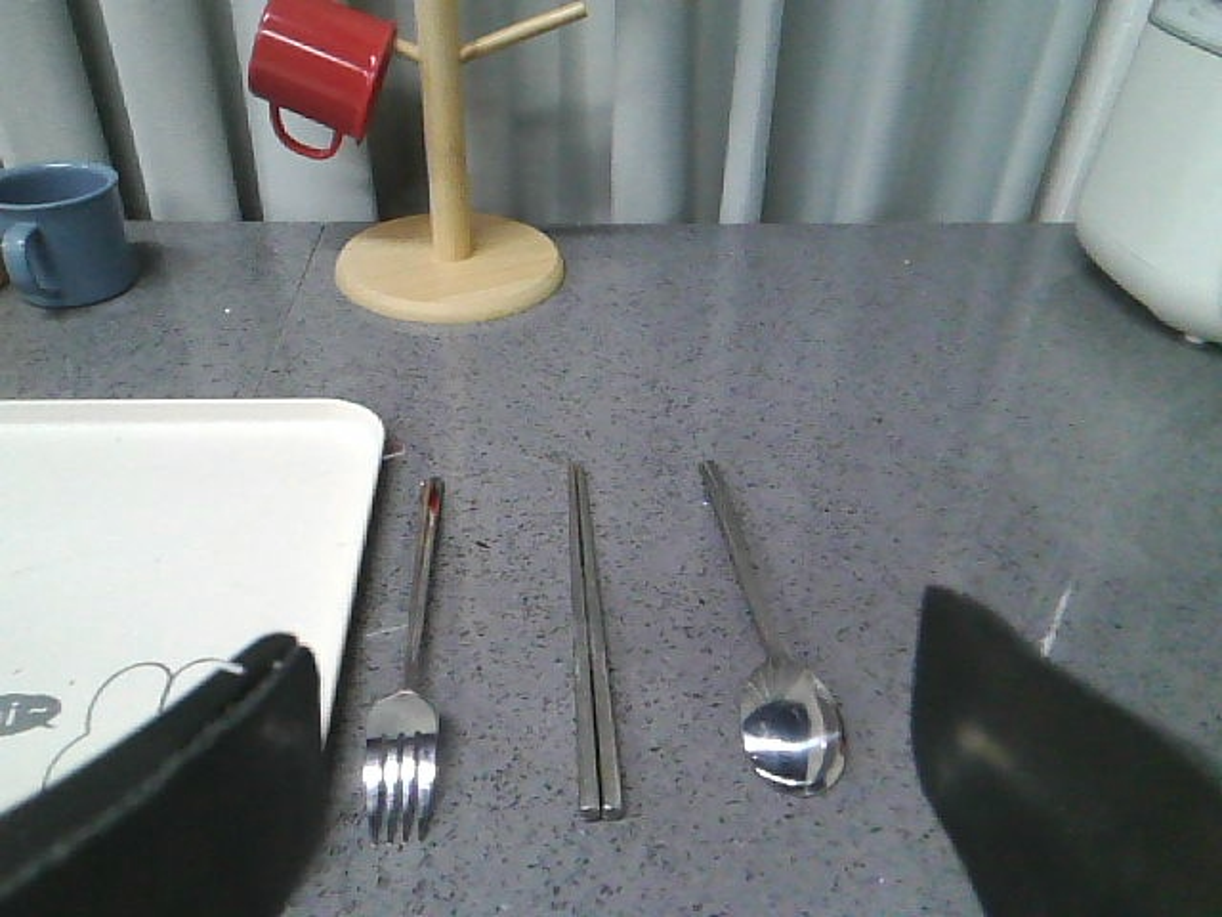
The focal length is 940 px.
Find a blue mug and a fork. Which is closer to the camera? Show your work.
Blue mug: pixel (69, 256), depth: about 55.2 cm
Fork: pixel (401, 726), depth: about 32.5 cm
Comparison: 32.5 < 55.2
Closer: fork
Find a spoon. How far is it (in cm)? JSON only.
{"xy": [791, 715], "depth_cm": 34.1}
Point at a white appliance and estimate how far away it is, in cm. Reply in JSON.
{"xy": [1152, 191], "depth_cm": 57.5}
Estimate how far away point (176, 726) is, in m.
0.089
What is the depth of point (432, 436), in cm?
48.0
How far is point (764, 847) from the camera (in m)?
0.305
